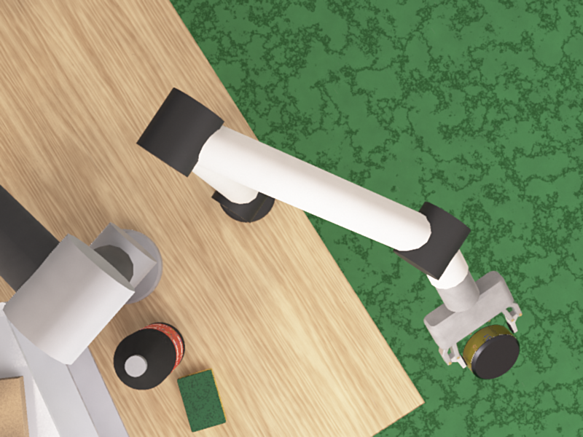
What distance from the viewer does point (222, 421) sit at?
1790 mm

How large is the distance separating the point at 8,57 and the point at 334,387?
81.0 centimetres

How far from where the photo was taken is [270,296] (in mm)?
1829

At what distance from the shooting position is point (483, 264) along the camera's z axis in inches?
108.92

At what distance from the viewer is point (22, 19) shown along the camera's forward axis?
1.841m

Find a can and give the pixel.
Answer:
(491,352)

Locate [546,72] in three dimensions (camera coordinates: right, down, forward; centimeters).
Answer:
(67.6, -38.7, 278.7)

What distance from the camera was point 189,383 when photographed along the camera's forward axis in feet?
5.880

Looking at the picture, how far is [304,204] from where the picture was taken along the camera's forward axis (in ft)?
4.440

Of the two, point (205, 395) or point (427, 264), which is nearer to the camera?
point (427, 264)

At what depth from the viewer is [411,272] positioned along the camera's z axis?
276.4 centimetres

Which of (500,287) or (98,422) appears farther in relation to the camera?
(98,422)

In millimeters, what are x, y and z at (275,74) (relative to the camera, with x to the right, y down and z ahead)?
(-41, -380, 2778)

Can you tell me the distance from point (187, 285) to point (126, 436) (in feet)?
0.916

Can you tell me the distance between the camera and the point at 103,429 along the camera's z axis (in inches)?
71.11

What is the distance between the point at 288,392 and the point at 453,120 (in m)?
1.190

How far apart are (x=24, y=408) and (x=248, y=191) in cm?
46.4

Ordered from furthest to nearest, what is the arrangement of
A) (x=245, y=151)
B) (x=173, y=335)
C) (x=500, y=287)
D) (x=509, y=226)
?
(x=509, y=226), (x=173, y=335), (x=500, y=287), (x=245, y=151)
